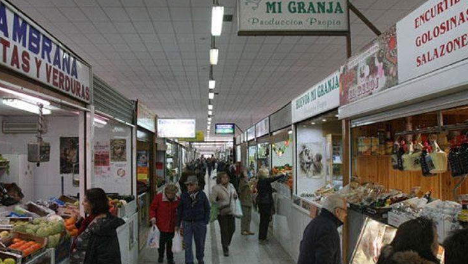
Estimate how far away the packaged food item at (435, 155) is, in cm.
305.9
